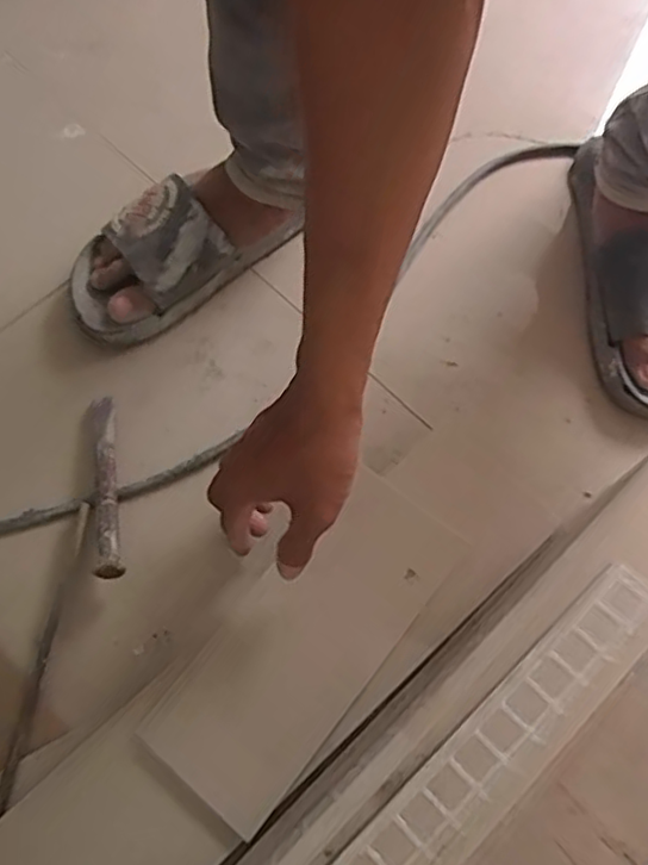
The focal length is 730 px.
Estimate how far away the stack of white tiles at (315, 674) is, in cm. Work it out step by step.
Opposite edges: (400, 492), (184, 783)
True span ~ 25.1 cm
Span in the image = sqrt((400 - 184)**2 + (783 - 492)**2) = 362 px
Distance = focal length * true span / span in the image = 730 * 25.1 / 362 = 50.6 cm
